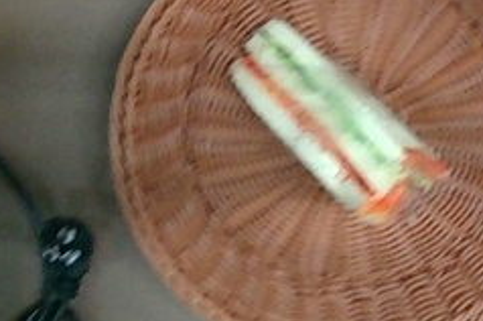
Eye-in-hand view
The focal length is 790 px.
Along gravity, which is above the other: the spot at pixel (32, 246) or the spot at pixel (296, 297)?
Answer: spot at pixel (296, 297)
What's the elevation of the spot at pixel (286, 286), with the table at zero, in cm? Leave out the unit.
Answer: 1.8
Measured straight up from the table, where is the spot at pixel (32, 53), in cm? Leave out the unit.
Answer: 0.0
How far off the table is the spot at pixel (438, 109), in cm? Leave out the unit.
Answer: 1.6
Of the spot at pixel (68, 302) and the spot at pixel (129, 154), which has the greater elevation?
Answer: spot at pixel (129, 154)
